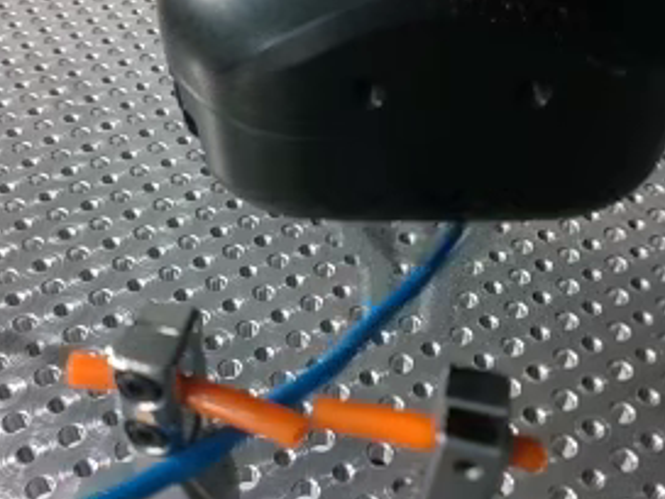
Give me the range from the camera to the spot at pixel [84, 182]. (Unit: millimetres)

Approximately 348 mm.

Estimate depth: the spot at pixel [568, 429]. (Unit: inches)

Somewhere near 10.1 in.

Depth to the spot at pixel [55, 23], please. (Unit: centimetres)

Around 46.1 cm.

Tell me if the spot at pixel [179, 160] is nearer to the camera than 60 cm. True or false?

true

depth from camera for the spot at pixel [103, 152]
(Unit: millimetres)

It's roughly 365 mm from the lens.

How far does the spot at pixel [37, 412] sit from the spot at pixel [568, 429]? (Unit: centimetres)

Roughly 18.3 cm.

